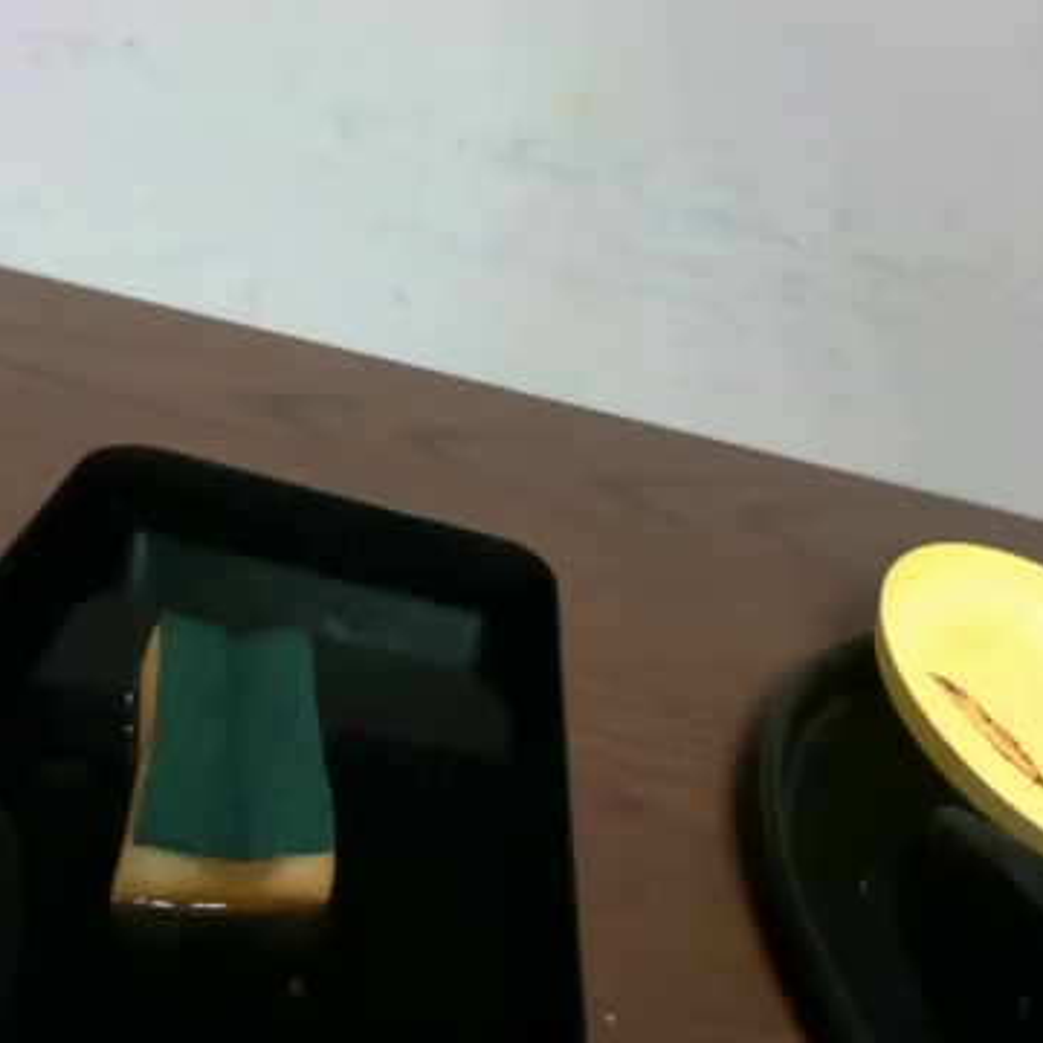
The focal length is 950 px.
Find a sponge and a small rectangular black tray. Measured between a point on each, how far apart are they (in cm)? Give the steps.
Sponge: pixel (230, 838), depth ≈ 24.1 cm
Small rectangular black tray: pixel (441, 957), depth ≈ 26.0 cm
Difference in the image plane ≈ 6.7 cm
Depth difference = 26.0 − 24.1 = 1.9 cm
Distance = √(difference in the image plane² + depth difference²) = √(6.7² + 1.9²) = 7.0 cm
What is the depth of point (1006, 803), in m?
0.349
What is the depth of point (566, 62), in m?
0.501
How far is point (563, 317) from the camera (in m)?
0.579
